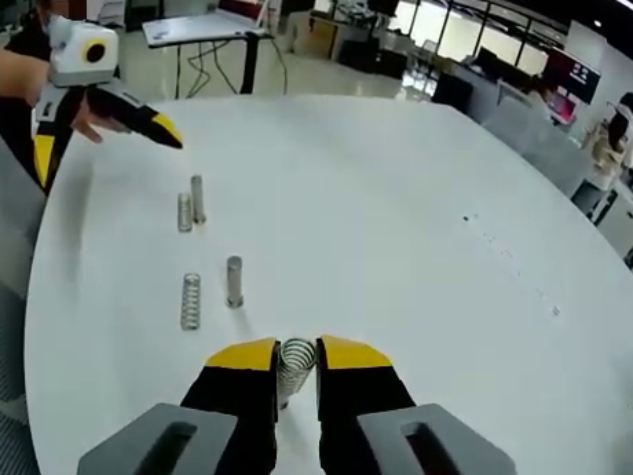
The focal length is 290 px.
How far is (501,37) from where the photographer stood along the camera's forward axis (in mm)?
3543

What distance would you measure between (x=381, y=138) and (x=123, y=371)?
587 mm

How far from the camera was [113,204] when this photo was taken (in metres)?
0.291

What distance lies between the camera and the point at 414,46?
4.376 metres

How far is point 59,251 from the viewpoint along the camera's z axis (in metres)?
0.224

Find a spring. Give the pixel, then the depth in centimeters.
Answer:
(299, 365), 11.5 centimeters

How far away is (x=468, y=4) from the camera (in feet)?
11.977

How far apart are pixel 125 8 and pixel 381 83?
183.10 inches

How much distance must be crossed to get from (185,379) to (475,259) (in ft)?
1.227

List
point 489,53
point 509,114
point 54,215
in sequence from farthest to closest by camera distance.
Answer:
1. point 489,53
2. point 509,114
3. point 54,215

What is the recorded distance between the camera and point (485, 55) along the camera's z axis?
3.558 metres

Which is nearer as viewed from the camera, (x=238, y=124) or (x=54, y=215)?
(x=54, y=215)

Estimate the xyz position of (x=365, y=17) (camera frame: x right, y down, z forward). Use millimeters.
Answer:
(953, -3753, 3940)

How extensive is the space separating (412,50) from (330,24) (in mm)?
1599

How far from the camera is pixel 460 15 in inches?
150.82

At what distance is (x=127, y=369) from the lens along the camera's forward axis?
0.582ft

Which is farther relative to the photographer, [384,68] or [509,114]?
[384,68]

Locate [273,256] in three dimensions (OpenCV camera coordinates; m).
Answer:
(-0.044, 0.020, 0.297)
